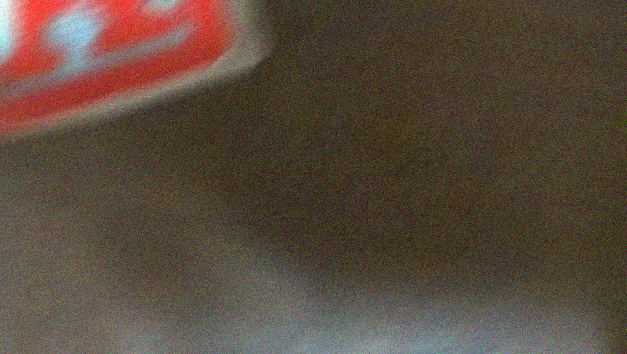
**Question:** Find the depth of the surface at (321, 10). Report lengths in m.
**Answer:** 0.108 m.

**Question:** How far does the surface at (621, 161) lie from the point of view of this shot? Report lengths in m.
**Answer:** 0.108 m.

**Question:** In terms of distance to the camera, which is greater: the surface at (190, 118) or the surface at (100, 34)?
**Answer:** The surface at (190, 118).

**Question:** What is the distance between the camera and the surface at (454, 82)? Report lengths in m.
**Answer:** 0.108 m.

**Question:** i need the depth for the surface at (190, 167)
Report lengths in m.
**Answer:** 0.112 m.

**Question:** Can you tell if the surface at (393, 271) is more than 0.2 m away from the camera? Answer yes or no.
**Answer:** No.

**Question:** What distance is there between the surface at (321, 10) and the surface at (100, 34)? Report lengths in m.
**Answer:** 0.038 m.

